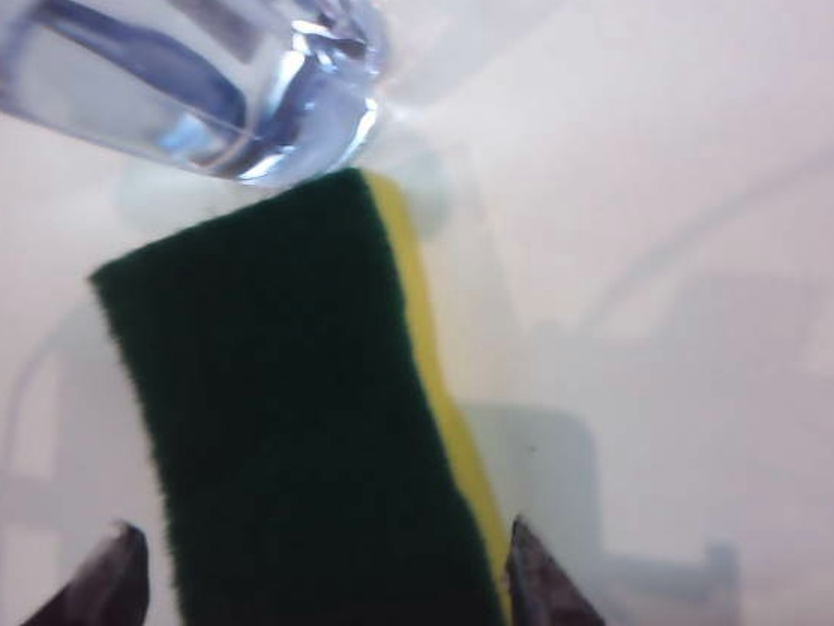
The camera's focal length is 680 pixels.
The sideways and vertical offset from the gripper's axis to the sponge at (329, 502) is 0.005 m to the left and 0.034 m down.
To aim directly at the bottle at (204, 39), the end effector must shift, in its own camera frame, up.
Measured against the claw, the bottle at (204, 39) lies left.
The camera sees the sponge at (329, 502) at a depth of 0.141 m.
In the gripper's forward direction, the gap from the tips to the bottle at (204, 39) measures 0.046 m.
